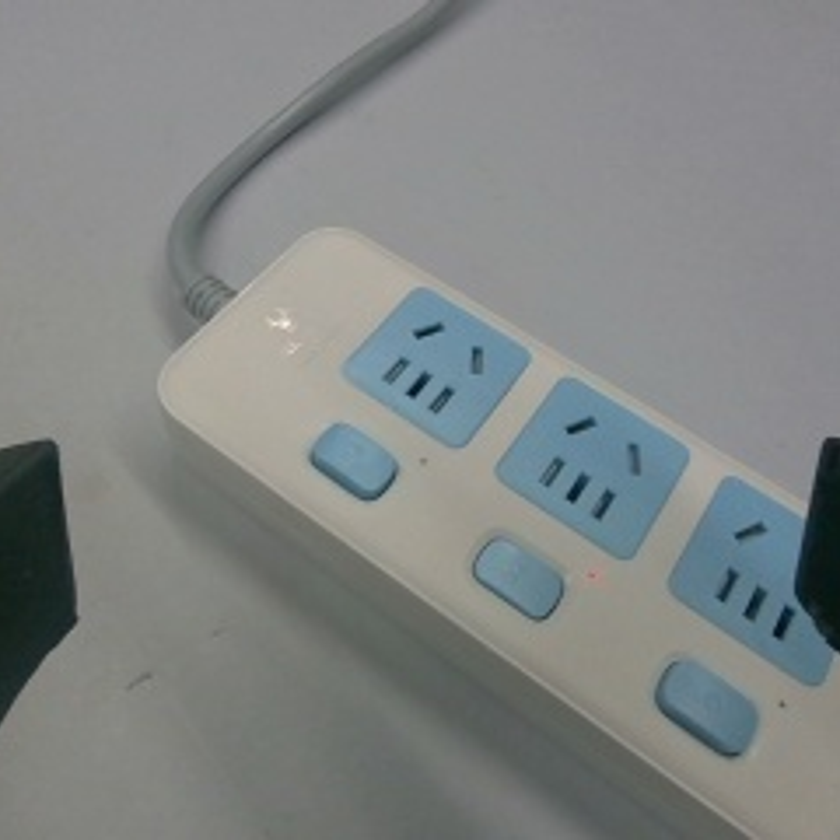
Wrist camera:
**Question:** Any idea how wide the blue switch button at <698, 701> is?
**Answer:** 0.5 inches

